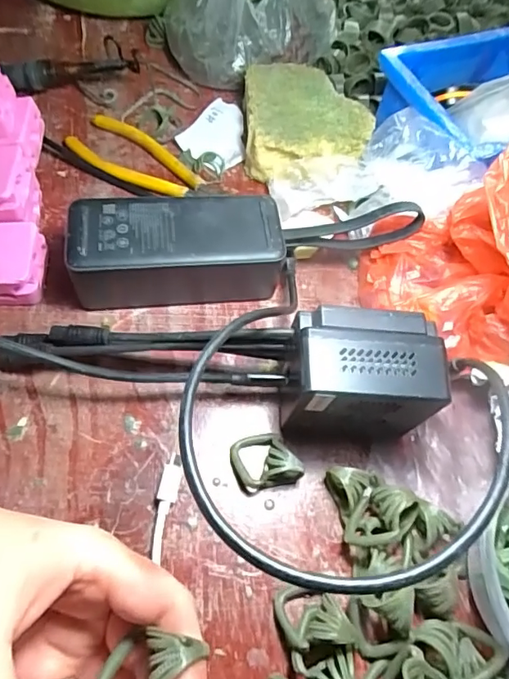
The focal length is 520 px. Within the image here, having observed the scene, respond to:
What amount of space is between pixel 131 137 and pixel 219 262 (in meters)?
0.166

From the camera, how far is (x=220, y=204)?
0.327m

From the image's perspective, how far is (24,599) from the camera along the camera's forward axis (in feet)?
0.651

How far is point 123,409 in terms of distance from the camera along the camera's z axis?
313 millimetres

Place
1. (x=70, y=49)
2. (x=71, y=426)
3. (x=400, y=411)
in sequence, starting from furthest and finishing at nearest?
(x=70, y=49), (x=71, y=426), (x=400, y=411)

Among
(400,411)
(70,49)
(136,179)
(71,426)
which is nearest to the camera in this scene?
(400,411)

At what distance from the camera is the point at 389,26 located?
46.9cm

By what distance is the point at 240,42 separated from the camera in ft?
1.326

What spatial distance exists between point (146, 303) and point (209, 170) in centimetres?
13.0

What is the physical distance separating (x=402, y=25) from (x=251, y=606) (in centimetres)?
50.3

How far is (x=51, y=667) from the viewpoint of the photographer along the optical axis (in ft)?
0.727

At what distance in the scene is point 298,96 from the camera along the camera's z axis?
398mm

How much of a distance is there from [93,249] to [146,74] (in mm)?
225

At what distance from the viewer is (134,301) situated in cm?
33.4

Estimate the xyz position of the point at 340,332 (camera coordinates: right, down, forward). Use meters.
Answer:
(0.044, -0.004, 0.266)

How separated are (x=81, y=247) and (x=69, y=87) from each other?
209mm

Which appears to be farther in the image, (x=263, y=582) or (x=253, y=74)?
(x=253, y=74)

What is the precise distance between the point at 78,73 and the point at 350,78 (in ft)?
0.776

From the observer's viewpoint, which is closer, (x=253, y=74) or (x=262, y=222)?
(x=262, y=222)

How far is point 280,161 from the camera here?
0.382 meters

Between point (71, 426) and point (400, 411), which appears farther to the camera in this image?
point (71, 426)

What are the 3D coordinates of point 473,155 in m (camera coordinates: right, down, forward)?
(0.149, -0.126, 0.339)

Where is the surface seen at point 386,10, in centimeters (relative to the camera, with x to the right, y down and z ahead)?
(12.7, -31.5, 46.6)
